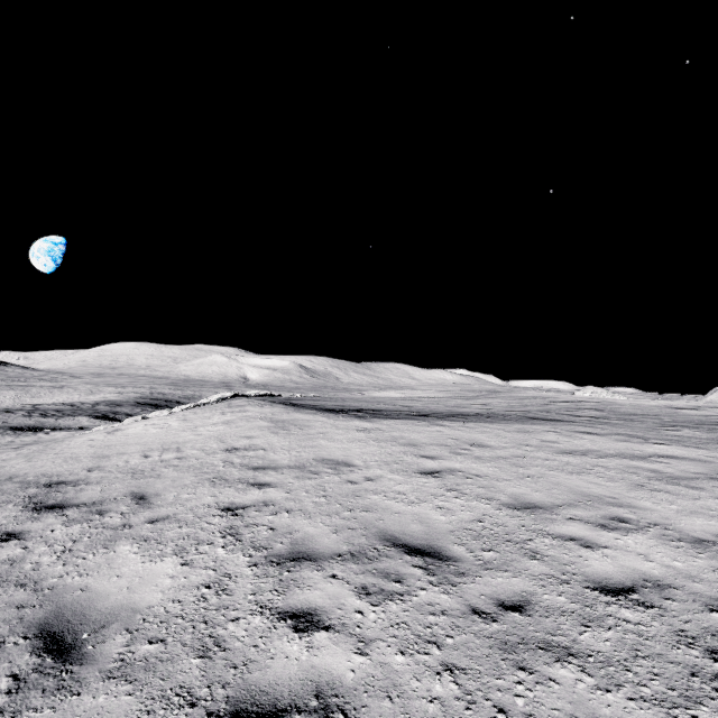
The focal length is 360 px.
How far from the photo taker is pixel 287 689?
9.85 feet

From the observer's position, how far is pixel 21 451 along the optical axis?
14766mm

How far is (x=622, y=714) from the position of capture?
2.75m

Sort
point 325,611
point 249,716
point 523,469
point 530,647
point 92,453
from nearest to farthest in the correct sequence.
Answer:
1. point 249,716
2. point 530,647
3. point 325,611
4. point 523,469
5. point 92,453

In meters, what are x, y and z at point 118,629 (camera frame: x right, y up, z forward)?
(-2.54, -2.86, 3.79)

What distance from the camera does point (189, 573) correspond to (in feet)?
15.5

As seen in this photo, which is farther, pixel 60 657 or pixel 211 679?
pixel 60 657

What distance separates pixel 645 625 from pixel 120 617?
5587 millimetres

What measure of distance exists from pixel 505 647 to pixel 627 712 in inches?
36.7

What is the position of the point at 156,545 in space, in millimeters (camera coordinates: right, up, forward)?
(-3100, -2860, 5496)

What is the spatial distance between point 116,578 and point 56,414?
56.1m

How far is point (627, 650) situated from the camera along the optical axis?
336cm

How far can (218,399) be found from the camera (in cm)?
2502

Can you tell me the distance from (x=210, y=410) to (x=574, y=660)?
16417mm

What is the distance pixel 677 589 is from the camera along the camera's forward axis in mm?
4234

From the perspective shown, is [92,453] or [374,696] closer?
[374,696]

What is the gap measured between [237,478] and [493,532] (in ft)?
18.1

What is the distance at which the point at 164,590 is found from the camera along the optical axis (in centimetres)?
442

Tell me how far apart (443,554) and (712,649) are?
8.79 feet

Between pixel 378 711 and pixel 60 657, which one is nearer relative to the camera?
pixel 378 711

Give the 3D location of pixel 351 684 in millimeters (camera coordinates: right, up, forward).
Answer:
(-61, -2748, 3027)

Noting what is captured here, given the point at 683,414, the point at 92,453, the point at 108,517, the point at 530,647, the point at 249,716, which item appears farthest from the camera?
the point at 683,414

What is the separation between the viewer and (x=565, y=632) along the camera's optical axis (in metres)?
3.59
